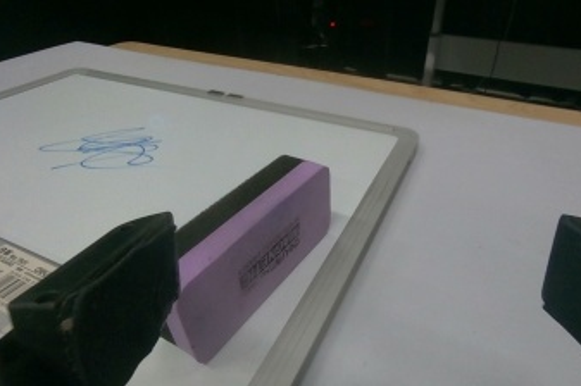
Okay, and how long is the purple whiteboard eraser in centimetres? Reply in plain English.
I'd put the purple whiteboard eraser at 10.8cm.

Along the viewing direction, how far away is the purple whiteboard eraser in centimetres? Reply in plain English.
About 16.1cm.

